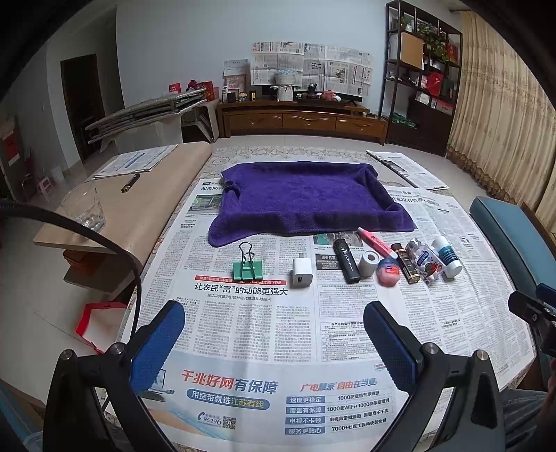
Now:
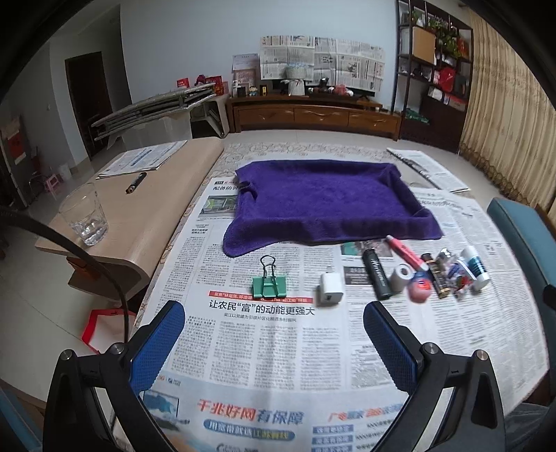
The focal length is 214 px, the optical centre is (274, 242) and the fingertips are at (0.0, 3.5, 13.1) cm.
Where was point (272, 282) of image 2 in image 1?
[249, 266]
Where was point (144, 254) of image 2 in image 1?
[138, 245]
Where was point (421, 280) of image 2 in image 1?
[389, 265]
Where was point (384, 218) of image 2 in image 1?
[355, 212]
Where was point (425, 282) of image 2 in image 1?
[393, 268]
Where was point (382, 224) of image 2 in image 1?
[353, 217]
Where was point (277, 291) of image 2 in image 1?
[254, 274]
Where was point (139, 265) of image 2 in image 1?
[133, 254]
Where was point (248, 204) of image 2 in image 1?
[231, 201]
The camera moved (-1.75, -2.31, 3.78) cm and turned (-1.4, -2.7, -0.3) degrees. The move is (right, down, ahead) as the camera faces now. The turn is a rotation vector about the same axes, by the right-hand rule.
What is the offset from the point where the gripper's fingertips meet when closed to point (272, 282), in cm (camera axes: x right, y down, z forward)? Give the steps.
In image 1: (249, 266)
Lens distortion: small
With the camera's turn undone = (249, 266) rotated by (1.4, 2.7, 0.3) degrees = (259, 261)
Disparity in y = 261 - 282 = -21 px
Pixels from centre = 261 - 242 = 19 px
Depth = (focal length * move down - pixels from centre * move ahead) / disparity = (214 * (-2.31) - 19 * 3.78) / (-21) = (-494.34 - 71.82) / (-21) = -566.16 / (-21) = 27.0 cm
Right of the camera ≈ -0.3 cm
Down from the camera ≈ 5.2 cm
Offset = (right, down, depth) - fingertips = (-0.3, 5.2, 27.0) - (0.0, 3.5, 13.1) = (-0.3, 1.7, 13.9) cm
Is that point where the fingertips would close? no
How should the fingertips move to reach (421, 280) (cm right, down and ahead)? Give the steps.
In image 1: (389, 265)
Lens distortion: too large to triangulate
Estimated depth ≈ 24.2 cm
Right of the camera ≈ 20.3 cm
Down from the camera ≈ 5.2 cm
Offset = (right, down, depth) - fingertips = (20.3, 5.2, 24.2) - (0.0, 3.5, 13.1) = (20.3, 1.7, 11.1) cm
Is that point where the fingertips would close? no
